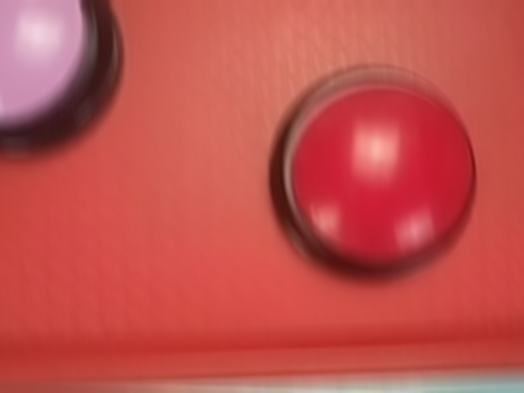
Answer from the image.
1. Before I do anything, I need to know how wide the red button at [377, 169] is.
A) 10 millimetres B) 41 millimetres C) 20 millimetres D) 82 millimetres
D)
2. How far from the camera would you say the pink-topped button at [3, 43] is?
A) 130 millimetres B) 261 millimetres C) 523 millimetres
B)
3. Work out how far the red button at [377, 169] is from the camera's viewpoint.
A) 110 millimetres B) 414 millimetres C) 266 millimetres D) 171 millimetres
C)
